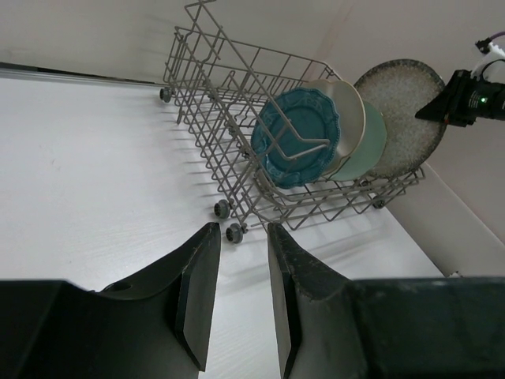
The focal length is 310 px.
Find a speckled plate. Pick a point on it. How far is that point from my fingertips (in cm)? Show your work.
Where the fingertips would meet: at (242, 227), depth ≈ 14.9 cm
Speckled plate: at (398, 87), depth ≈ 69.7 cm
Ahead = object depth - fingertip depth = 69.7 - 14.9 = 54.8 cm
Right of the fingertips ≈ 33.4 cm
Down from the fingertips ≈ -25.9 cm
Straight-line distance = √(ahead² + right² + down²) = √(54.8² + 33.4² + (-25.9)²) = 69.2 cm
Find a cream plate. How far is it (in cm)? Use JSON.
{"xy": [341, 91], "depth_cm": 62.0}
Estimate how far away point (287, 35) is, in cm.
87.3
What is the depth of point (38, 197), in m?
0.439
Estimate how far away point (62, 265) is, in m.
0.396
